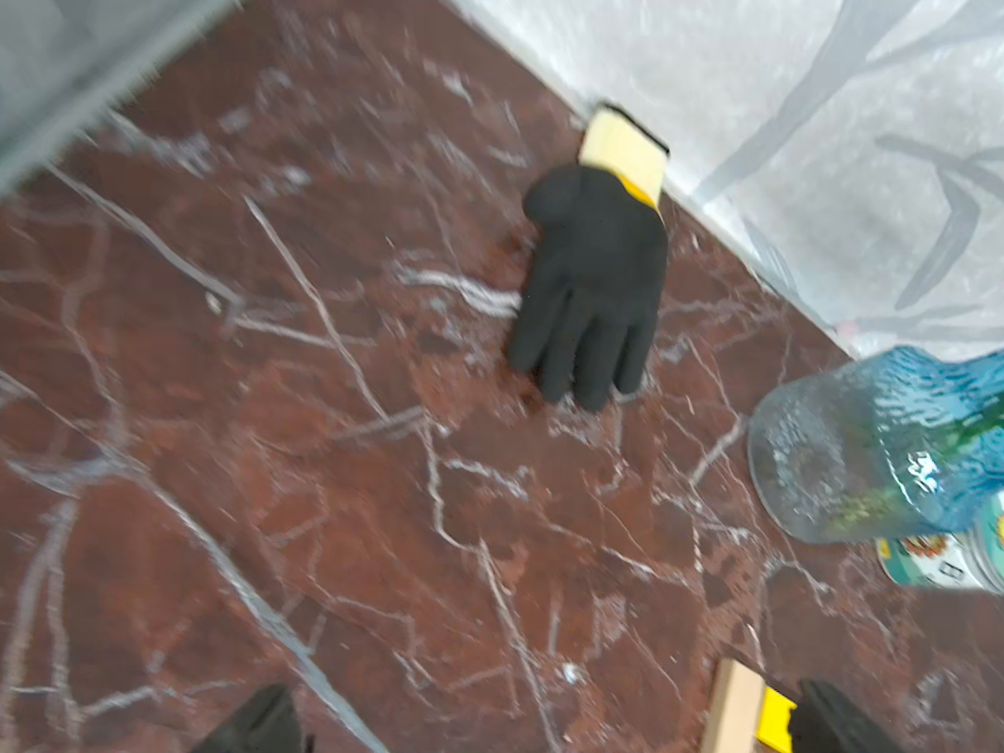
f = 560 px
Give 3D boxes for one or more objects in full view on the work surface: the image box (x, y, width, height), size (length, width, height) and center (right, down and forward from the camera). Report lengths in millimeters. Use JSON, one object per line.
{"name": "black work glove", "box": [508, 164, 160, 248], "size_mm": [165, 118, 50], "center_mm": [59, -63, 384]}

